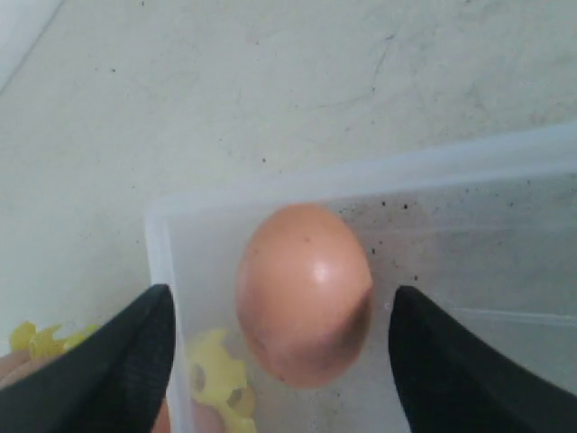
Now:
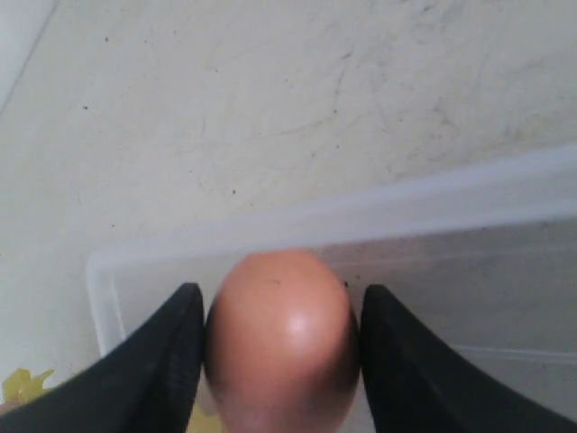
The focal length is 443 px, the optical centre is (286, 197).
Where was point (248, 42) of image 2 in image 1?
[291, 19]
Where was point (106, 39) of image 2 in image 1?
[141, 4]
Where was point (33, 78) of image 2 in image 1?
[56, 37]
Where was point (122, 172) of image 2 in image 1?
[147, 135]
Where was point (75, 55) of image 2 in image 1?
[105, 17]
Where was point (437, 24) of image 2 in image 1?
[479, 17]
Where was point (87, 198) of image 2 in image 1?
[108, 158]
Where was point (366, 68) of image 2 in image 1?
[407, 51]
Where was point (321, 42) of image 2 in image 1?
[365, 24]
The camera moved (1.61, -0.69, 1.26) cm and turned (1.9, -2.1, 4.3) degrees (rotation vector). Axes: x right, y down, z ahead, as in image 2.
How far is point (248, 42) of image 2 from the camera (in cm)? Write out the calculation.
In image 1: (291, 19)
Lens distortion: small
Without the rotation = (291, 19) rotated by (-1.9, 2.1, -4.3) degrees = (294, 35)
Disparity in x = 294 - 248 = 46 px
Pixels from centre = 294 - 286 = 8 px
Depth = (focal length × move right - pixels from centre × move ahead) / disparity = (443 × 1.61 - 8 × 1.26) / 46 = (713.23 - 10.08) / 46 = 703.15 / 46 = 15.3 cm
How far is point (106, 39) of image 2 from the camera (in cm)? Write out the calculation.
In image 1: (141, 4)
Lens distortion: small
Without the rotation = (141, 4) rotated by (-1.9, 2.1, -4.3) degrees = (147, 34)
Disparity in x = 147 - 106 = 41 px
Pixels from centre = 147 - 286 = -139 px
Depth = (focal length × move right - pixels from centre × move ahead) / disparity = (443 × 1.61 - (-139) × 1.26) / 41 = (713.23 - (-175.14)) / 41 = 888.37 / 41 = 21.7 cm
